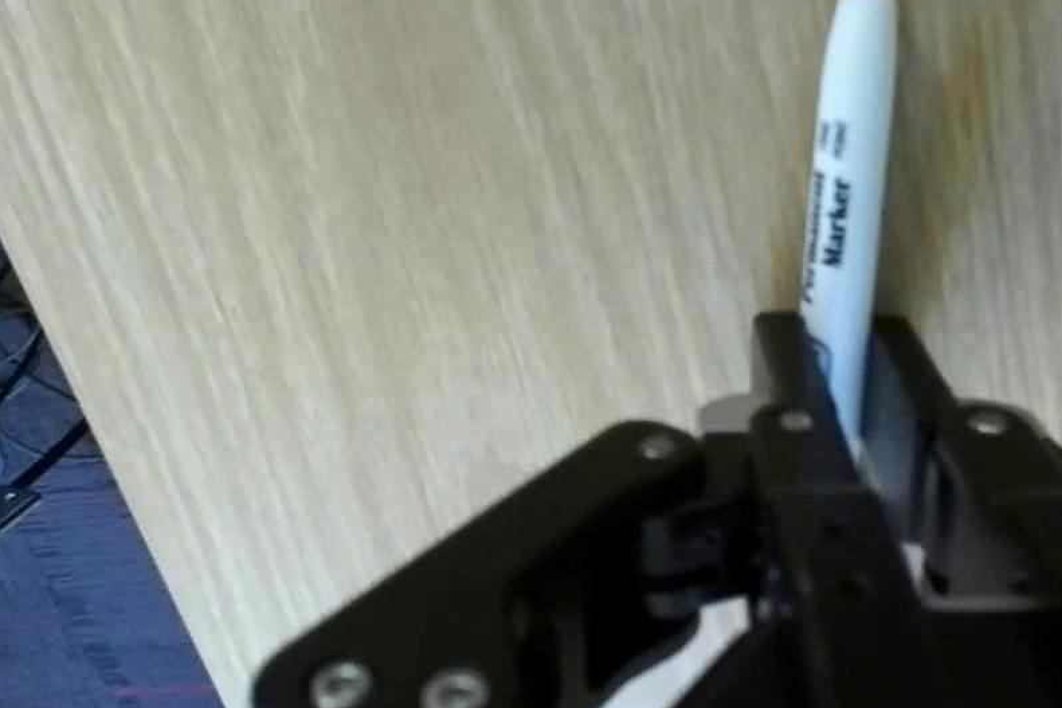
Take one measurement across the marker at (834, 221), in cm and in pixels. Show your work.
Physical span ≈ 1.1 cm
Edge pixels: (809, 219), (881, 225)
Span in the image = √((881 − 809)² + (225 − 219)²) = 72 px
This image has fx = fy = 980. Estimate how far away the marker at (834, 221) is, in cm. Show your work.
Depth = focal length × physical span ÷ span in the image = 980 × 1.1 ÷ 72 = 15.0 cm
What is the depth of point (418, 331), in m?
0.190
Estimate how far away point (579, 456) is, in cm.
11.9
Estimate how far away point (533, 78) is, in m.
0.166
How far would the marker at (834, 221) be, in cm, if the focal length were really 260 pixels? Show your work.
Depth = focal length × physical span ÷ span in the image = 260 × 1.1 ÷ 72 = 4.0 cm
